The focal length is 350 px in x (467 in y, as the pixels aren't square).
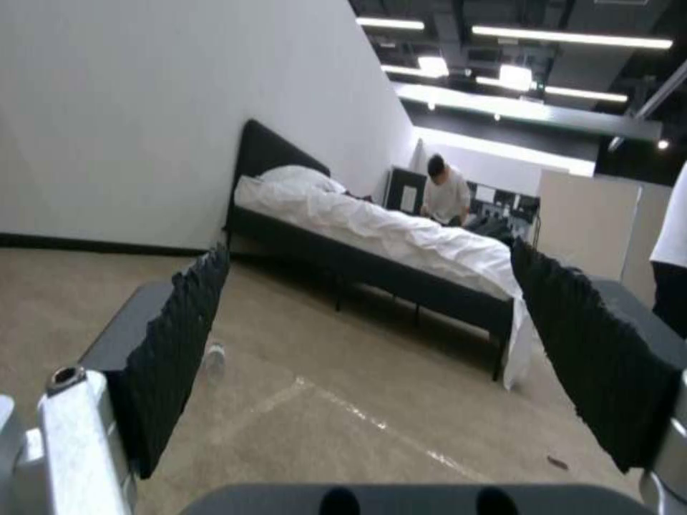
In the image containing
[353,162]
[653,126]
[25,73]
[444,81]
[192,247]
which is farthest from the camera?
[444,81]

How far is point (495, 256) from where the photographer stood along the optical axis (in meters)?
1.870

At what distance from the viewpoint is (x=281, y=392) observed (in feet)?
3.432

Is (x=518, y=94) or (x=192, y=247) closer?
(x=192, y=247)

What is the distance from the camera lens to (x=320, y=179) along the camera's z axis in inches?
107.08

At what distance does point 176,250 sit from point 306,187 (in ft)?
2.978

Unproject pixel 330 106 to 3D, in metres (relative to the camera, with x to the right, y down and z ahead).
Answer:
(-0.146, -1.192, 3.665)

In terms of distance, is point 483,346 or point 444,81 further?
point 444,81

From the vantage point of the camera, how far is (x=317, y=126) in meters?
3.499

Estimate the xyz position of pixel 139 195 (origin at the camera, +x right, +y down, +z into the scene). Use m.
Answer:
(-1.159, -0.264, 1.955)

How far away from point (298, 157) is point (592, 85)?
627.7 cm

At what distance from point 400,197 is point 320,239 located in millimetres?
3209

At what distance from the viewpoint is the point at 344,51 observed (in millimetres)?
3709

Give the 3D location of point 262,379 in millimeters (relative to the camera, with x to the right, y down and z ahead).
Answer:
(-255, 285, 1088)

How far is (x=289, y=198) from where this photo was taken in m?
2.378

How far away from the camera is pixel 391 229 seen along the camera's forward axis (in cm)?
210.2

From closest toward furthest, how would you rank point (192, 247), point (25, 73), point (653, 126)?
point (25, 73) → point (192, 247) → point (653, 126)

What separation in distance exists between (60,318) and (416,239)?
162.5cm

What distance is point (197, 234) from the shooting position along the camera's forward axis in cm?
238.3

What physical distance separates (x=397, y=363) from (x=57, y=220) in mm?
1664

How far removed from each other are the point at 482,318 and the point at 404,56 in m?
6.867

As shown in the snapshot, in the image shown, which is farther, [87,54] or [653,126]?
[653,126]

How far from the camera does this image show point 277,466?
749mm
